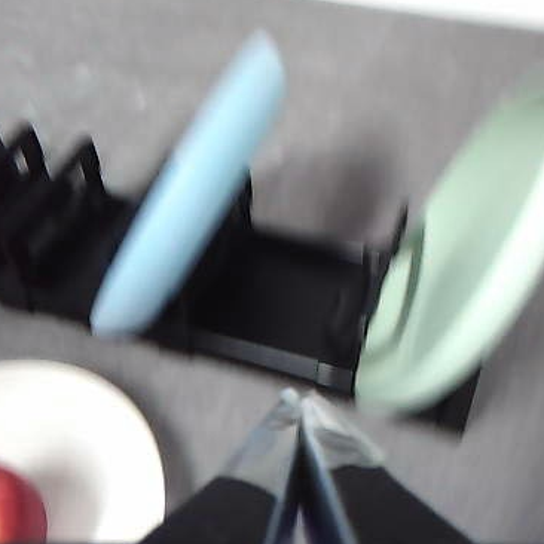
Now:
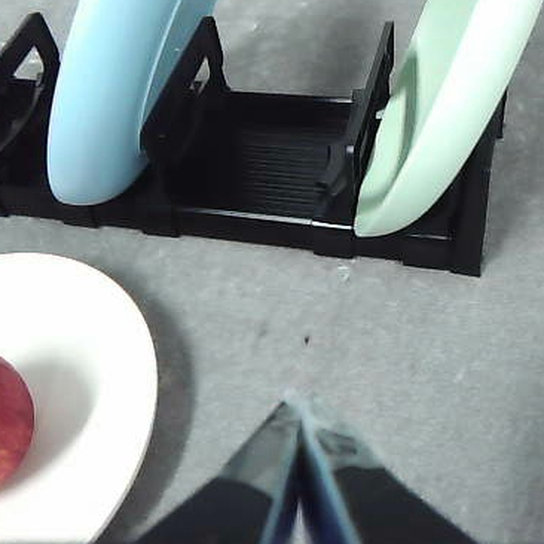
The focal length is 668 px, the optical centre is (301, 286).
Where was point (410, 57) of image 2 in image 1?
[419, 224]
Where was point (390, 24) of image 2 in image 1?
[407, 198]
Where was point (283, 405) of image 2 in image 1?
on the gripper
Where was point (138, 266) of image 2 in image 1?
[152, 382]
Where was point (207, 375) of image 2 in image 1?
hidden
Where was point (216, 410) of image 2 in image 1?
hidden
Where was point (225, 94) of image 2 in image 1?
[248, 226]
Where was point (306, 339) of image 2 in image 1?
hidden
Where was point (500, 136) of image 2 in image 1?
hidden
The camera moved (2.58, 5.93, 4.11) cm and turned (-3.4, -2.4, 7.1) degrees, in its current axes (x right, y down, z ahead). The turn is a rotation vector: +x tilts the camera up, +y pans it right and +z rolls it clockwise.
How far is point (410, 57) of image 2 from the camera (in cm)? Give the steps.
In image 1: (419, 224)
Lens distortion: small
Without the rotation = (419, 224) rotated by (3.4, 2.4, -7.1) degrees = (438, 167)
Shift in y = 167 - 57 = 110 px
Pixels from centre = 167 - 286 = -119 px
Depth = (focal length × move down - pixels from centre × move ahead) / shift = (668 × 5.93 - (-119) × 4.11) / 110 = (3961.24 - (-489.09)) / 110 = 4450.33 / 110 = 40.5 cm
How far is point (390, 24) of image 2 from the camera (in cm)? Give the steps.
In image 1: (407, 198)
Lens distortion: small
Without the rotation = (407, 198) rotated by (3.4, 2.4, -7.1) degrees = (423, 142)
Shift in y = 142 - 24 = 118 px
Pixels from centre = 142 - 286 = -144 px
Depth = (focal length × move down - pixels from centre × move ahead) / shift = (668 × 5.93 - (-144) × 4.11) / 118 = (3961.24 - (-591.84)) / 118 = 4553.08 / 118 = 38.6 cm
